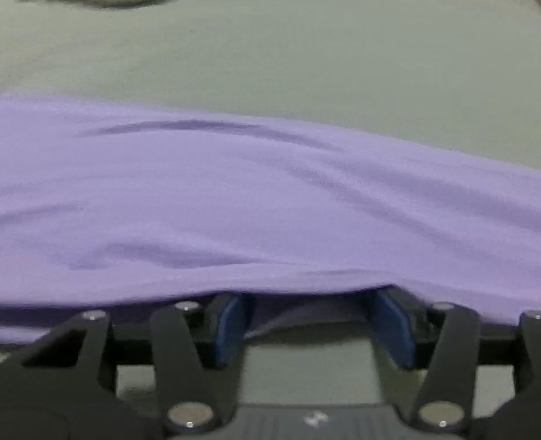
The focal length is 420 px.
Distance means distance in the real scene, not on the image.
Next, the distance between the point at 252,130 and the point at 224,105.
40 millimeters

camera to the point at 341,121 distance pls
The depth is 258 millimeters.

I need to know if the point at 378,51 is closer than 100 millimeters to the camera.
Nope

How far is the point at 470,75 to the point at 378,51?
Roughly 85 millimeters.

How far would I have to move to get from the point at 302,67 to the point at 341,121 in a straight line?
72 millimeters or so.

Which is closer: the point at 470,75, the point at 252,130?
Pretty sure it's the point at 252,130.

